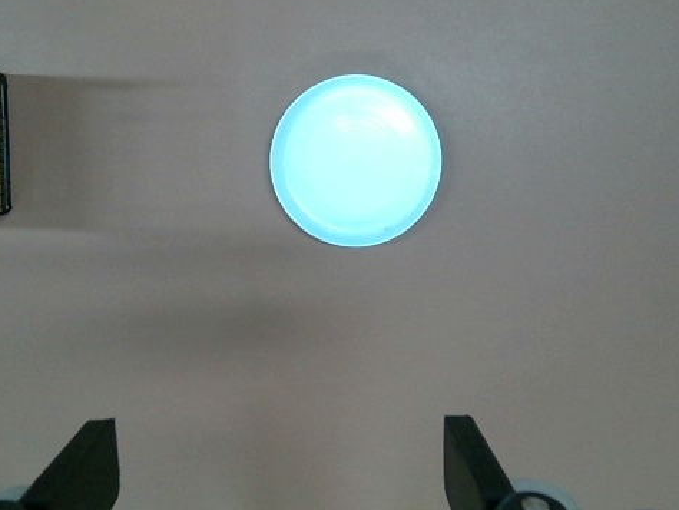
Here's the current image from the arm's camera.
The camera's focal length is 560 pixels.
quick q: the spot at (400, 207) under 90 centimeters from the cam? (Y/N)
Y

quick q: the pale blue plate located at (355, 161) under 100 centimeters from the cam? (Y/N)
Y

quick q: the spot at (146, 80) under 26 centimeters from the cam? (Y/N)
N

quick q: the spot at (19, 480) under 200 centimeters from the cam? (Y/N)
Y

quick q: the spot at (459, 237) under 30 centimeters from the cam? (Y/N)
N

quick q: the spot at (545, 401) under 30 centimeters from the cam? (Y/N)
N

